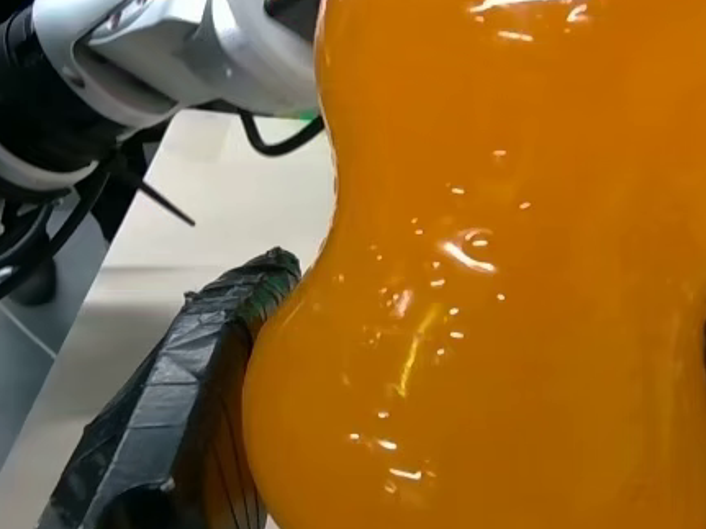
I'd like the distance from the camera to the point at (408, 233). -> 0.063 meters
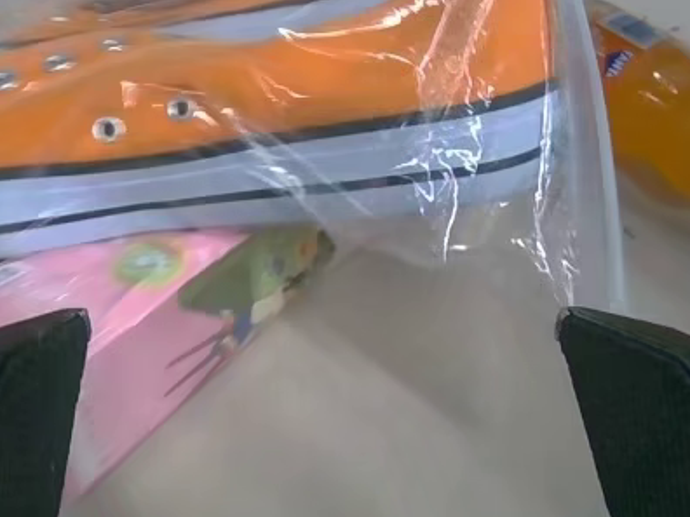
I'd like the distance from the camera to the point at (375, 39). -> 0.184 meters
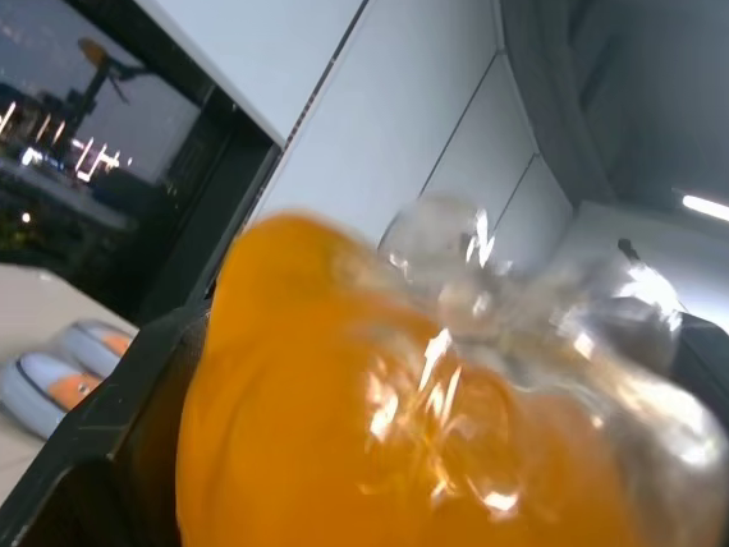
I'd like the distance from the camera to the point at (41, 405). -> 0.448 meters
